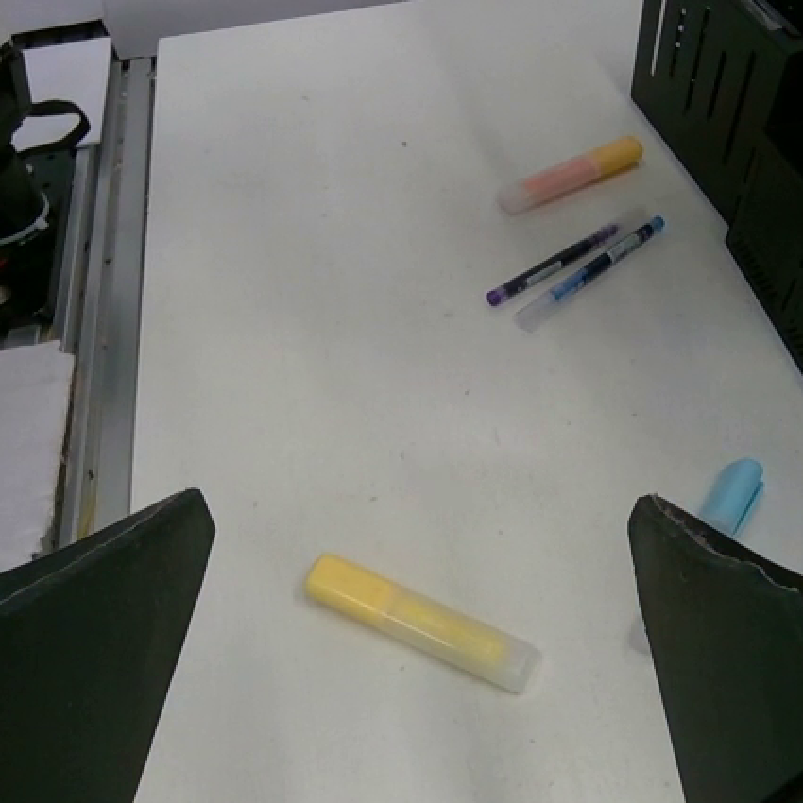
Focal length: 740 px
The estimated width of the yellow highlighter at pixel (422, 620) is 25mm.
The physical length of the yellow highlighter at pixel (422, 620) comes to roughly 118mm.
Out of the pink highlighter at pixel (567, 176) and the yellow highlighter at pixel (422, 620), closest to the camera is the yellow highlighter.
